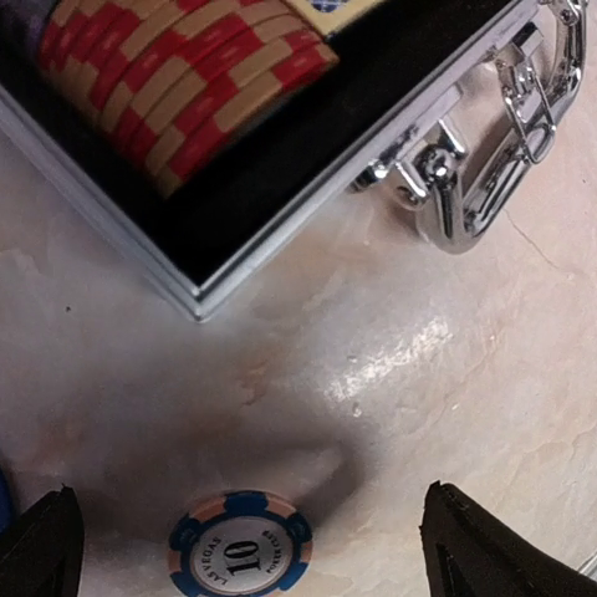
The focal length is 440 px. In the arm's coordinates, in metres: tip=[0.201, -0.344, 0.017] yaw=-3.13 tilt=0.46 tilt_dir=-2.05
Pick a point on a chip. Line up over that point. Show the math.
Chip: pixel (245, 544)
Where the gripper would land: (240, 496)
Error right in the image ~ 0.002 m
Error up in the image ~ -0.015 m
Image right, in the arm's axes = (cos(yaw), sin(yaw)) = (cos(-3.13), sin(-3.13)) = (-1.000, -0.012)
Image up, in the arm's axes = (-sin(yaw), cos(yaw)) = (0.012, -1.000)
Move = error right * image right + error up * image up = 0.002 * (-1.000, -0.012) + (-0.015) * (0.012, -1.000) = (-0.002, 0.015) m
Goal = tip + move = (0.201, -0.344) + (-0.002, 0.015) = (0.199, -0.329) m
Distance to move = sqrt((-0.002)**2 + 0.015**2) = 0.015 m
Lined up before moving (within 0.02 m)? 0.015 < 0.02, so yes
